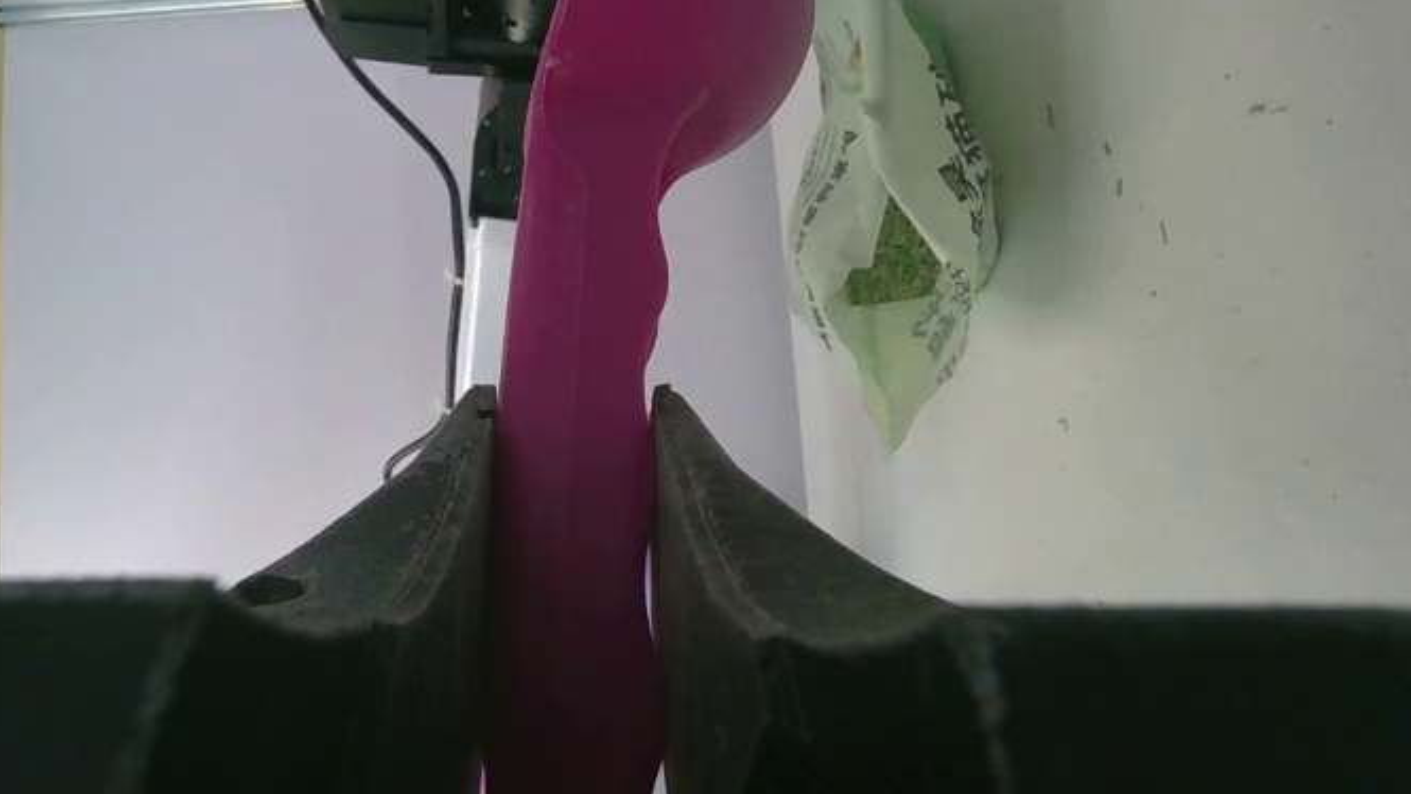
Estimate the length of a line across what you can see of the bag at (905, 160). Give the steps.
True size ~ 8.5 cm
Edges: (811, 149), (990, 171)
Size in the image = sqrt((990 - 811)**2 + (171 - 149)**2) = 180 px
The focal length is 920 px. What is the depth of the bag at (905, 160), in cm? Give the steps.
Depth = focal length * true size / size in the image = 920 * 8.5 / 180 = 43.4 cm
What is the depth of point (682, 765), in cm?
9.4
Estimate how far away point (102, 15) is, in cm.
110.6
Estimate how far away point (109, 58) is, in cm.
111.2
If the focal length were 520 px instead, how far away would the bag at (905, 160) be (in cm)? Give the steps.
Depth = focal length * true size / size in the image = 520 * 8.5 / 180 = 24.6 cm
